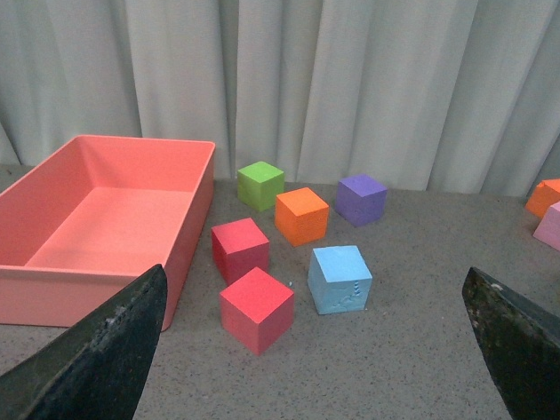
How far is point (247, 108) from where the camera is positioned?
0.63m

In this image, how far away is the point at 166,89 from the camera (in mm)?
628

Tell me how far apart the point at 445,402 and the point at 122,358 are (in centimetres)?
38.1

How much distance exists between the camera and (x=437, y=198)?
70.8 cm

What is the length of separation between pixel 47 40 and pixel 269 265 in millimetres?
544

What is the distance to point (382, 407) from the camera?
348mm

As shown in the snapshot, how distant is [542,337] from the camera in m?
0.07

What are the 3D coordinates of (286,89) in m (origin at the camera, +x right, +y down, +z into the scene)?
(0.012, -0.217, 0.638)

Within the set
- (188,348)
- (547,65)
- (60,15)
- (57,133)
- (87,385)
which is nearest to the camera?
(87,385)

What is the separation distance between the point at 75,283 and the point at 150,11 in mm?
442

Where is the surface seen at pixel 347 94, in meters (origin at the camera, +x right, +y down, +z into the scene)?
(0.116, -0.201, 0.617)

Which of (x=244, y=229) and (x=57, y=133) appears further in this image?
(x=57, y=133)

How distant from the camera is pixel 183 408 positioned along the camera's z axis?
337mm

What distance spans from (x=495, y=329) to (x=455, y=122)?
2.225 feet

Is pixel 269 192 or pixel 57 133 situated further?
pixel 57 133

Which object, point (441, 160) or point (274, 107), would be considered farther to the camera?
point (441, 160)

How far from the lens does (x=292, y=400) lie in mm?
349

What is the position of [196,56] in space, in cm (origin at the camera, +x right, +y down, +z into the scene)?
(-14.1, -25.8, 59.5)

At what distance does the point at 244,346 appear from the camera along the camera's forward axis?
397 millimetres

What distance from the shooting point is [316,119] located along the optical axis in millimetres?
639

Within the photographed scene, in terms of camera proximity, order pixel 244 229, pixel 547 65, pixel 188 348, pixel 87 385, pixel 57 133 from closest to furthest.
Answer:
1. pixel 87 385
2. pixel 188 348
3. pixel 244 229
4. pixel 547 65
5. pixel 57 133

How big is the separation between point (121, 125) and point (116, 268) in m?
0.32

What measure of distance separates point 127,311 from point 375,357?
0.38 meters
